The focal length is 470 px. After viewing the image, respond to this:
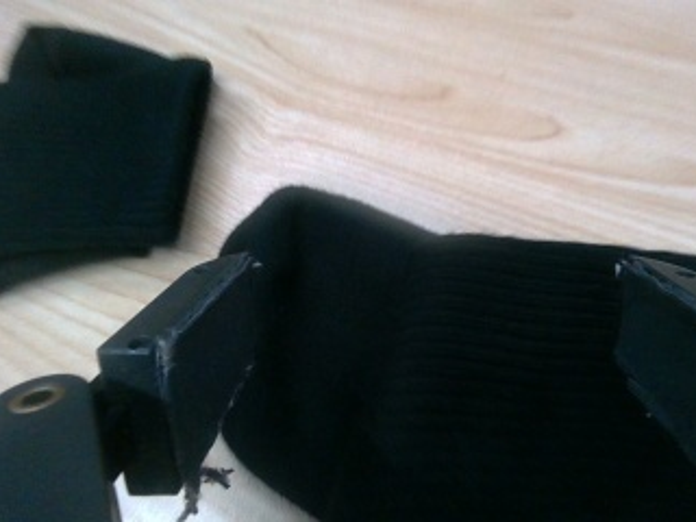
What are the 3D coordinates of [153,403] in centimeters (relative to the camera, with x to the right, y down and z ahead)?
(-2.6, 1.9, 6.7)

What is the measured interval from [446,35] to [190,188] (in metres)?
0.12

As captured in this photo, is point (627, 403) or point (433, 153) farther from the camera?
point (433, 153)

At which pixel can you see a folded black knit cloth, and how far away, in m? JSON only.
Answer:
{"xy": [66, 164], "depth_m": 0.153}

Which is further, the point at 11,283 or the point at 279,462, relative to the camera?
the point at 11,283

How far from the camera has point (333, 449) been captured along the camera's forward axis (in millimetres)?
92

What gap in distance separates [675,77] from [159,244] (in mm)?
182

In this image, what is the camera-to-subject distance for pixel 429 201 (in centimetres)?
14.7

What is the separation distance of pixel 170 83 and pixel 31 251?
0.220 ft

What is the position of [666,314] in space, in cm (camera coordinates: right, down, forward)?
(5.4, 0.9, 7.5)

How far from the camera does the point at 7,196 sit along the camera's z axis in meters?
0.15

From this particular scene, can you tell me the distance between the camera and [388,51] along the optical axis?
18.8cm

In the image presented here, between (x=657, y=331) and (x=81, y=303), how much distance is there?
0.15 m

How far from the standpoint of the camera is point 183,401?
7.1 centimetres

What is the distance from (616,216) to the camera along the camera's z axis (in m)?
0.13

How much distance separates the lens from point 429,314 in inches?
3.83

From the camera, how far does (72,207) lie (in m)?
0.14

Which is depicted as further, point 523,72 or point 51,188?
point 523,72
